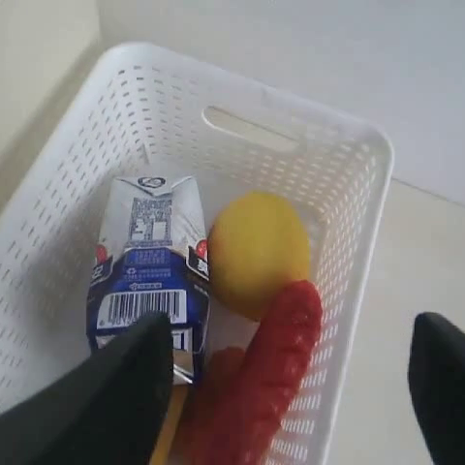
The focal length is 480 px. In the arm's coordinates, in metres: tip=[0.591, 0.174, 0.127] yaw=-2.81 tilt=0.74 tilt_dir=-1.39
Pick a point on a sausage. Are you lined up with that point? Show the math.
Sausage: pixel (262, 373)
Where the gripper would land if lowered straight down: (257, 370)
Gap right in the image ≈ 0.003 m
Gap up in the image ≈ -0.002 m
Image right, in the arm's axes = (cos(yaw), sin(yaw)) = (cos(-2.81), sin(-2.81)) = (-0.946, -0.326)
Image up, in the arm's axes = (-sin(yaw), cos(yaw)) = (0.326, -0.946)
Move = gap right × image right + gap up × image up = 0.003 × (-0.946, -0.326) + (-0.002) × (0.326, -0.946) = (-0.003, 0.001) m
Target = tip + move = (0.591, 0.174) + (-0.003, 0.001) = (0.588, 0.175) m
Length of the move = √((-0.003)² + 0.001²) = 0.003 m
Lined up (within 0.02 m)? 0.003 < 0.02, so yes
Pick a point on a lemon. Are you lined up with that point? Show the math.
Lemon: pixel (259, 253)
Where the gripper would land if lowered straight down: (257, 370)
Gap right in the image ≈ 0.000 m
Gap up in the image ≈ 0.056 m
Image right, in the arm's axes = (cos(yaw), sin(yaw)) = (cos(-2.81), sin(-2.81)) = (-0.946, -0.326)
Image up, in the arm's axes = (-sin(yaw), cos(yaw)) = (0.326, -0.946)
Move = gap right × image right + gap up × image up = 0.000 × (-0.946, -0.326) + 0.056 × (0.326, -0.946) = (0.018, -0.053) m
Target = tip + move = (0.591, 0.174) + (0.018, -0.053) = (0.609, 0.121) m
Length of the move = √(0.018² + (-0.053)²) = 0.056 m
Lined up (within 0.02 m)? 0.056 ≥ 0.02, so no
